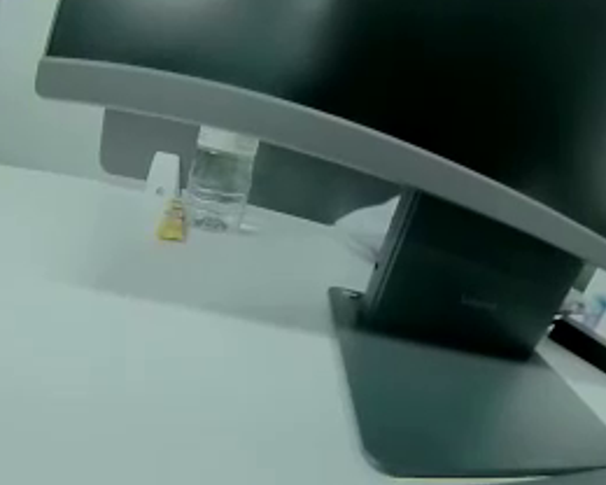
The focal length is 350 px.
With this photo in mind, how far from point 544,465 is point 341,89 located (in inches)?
8.25

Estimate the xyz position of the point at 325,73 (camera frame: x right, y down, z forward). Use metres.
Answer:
(0.007, -0.066, 0.137)

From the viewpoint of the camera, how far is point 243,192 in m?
0.405

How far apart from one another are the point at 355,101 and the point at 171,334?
0.509 ft

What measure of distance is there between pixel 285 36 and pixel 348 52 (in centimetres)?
2.4

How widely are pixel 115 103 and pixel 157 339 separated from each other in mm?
121

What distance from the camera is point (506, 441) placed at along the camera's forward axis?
150mm

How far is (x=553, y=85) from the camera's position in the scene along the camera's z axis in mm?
137

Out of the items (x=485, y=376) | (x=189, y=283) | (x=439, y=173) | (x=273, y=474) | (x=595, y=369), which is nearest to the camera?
(x=273, y=474)

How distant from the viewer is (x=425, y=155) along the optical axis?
0.473 ft

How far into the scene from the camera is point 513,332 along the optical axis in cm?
25.6

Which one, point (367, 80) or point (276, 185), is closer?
point (367, 80)

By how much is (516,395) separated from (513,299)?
81mm

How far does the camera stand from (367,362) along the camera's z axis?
201 mm

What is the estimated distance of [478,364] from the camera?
0.747 ft

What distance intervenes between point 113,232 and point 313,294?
19.8 centimetres

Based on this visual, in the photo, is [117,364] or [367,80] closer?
[367,80]

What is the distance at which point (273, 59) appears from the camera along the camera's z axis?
0.445 feet

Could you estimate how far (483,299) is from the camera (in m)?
0.244

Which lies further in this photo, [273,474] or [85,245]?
[85,245]

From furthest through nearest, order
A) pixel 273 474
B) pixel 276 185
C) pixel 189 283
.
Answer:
pixel 276 185
pixel 189 283
pixel 273 474

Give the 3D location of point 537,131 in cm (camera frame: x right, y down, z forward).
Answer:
(10.4, -5.7, 14.3)

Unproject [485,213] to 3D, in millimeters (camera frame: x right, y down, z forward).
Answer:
(83, -17, 151)
